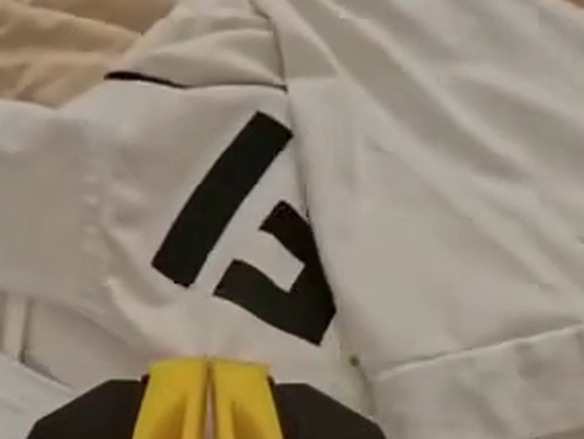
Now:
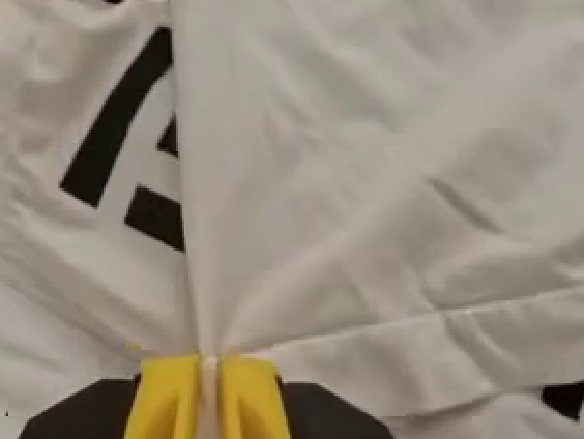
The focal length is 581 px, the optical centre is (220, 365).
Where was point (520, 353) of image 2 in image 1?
out of view
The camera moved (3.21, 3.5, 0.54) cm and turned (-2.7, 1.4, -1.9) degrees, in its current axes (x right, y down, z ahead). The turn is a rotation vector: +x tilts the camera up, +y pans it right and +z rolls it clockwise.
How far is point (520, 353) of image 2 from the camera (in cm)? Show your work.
In image 1: out of view, so can't triangulate
Estimated depth ≈ 17.9 cm
